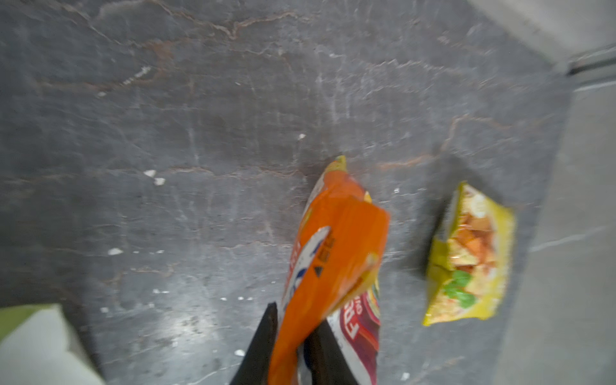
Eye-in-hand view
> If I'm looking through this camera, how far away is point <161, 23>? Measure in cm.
Close to 13.5 cm.
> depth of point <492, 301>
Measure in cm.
Approximately 21.5 cm.
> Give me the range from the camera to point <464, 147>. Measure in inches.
Roughly 9.3 in from the viewpoint.
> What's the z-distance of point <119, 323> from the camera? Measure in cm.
It's 15.0 cm away.
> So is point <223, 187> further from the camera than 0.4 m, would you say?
no
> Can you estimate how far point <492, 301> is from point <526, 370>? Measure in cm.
It comes to 25.6 cm.
